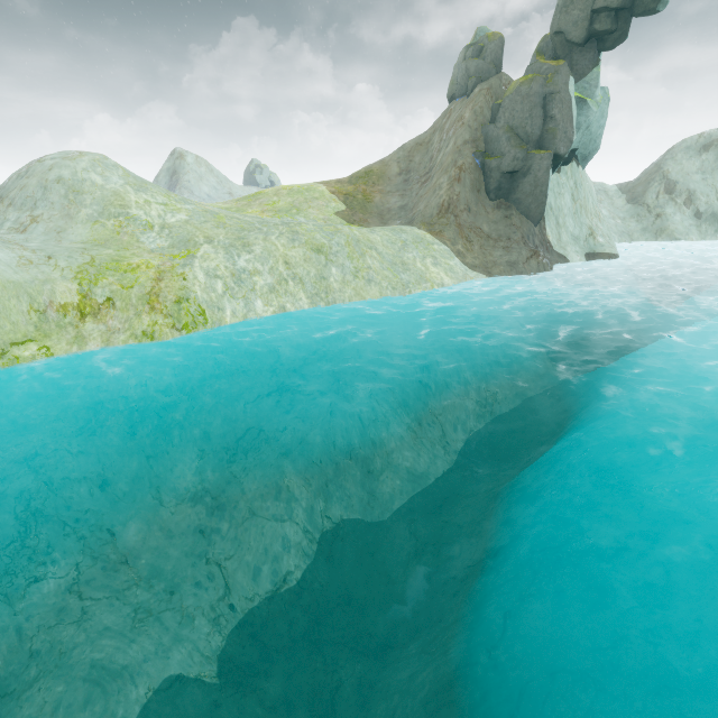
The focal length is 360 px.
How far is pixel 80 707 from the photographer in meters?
7.88

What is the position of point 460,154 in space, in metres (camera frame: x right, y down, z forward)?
(8.26, -16.66, 29.22)

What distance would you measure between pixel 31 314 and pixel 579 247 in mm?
37570

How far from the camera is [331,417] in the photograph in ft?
46.3

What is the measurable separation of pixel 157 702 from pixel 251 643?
300 cm

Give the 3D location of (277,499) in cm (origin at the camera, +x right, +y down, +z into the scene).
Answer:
(-292, 506, 1291)

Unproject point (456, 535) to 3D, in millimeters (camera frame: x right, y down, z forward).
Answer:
(3313, 6033, 12258)

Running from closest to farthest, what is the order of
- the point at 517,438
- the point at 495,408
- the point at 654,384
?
the point at 654,384 < the point at 517,438 < the point at 495,408

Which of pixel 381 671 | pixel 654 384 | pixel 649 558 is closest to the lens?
pixel 649 558

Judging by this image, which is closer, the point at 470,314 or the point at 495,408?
the point at 495,408

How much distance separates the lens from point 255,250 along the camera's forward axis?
1875 cm

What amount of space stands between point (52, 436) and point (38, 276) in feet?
22.2

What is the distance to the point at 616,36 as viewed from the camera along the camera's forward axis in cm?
2730

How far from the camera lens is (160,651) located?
9.18 metres

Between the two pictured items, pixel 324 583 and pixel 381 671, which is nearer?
pixel 381 671

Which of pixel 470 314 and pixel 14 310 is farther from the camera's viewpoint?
pixel 470 314

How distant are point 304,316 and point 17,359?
11052 mm

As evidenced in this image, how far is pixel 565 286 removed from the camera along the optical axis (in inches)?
1094

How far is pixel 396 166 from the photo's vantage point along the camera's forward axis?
117 feet

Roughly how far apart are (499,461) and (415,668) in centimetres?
1017

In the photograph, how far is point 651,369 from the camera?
43.4ft

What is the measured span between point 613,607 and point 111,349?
16652 mm

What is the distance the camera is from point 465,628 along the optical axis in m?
8.09
